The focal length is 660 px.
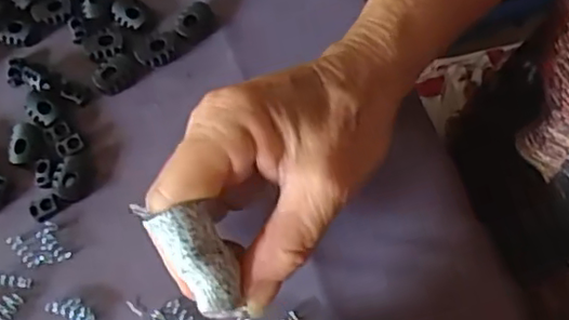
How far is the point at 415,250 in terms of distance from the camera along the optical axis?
0.996 feet

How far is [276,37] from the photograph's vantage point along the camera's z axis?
0.35 m

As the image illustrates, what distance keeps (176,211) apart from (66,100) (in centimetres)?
13.7

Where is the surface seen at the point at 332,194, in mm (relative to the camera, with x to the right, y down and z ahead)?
(18, 12, 245)

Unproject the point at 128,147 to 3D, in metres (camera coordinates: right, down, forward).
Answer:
(-0.078, -0.006, 0.331)

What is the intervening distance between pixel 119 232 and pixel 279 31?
5.25 inches

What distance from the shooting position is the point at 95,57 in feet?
1.13

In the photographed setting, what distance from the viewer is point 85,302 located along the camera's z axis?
11.91 inches

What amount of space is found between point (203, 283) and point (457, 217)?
12.8 cm

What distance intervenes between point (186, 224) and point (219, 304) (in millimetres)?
32

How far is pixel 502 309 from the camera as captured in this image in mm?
299

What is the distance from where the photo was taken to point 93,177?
323 millimetres

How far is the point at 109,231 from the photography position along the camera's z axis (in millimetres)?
314

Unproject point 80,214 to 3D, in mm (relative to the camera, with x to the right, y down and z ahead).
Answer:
(-98, 26, 317)

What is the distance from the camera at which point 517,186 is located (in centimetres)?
42.5

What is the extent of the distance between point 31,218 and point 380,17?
18.7 centimetres

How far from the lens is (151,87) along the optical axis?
0.34 meters

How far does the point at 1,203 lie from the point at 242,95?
152mm
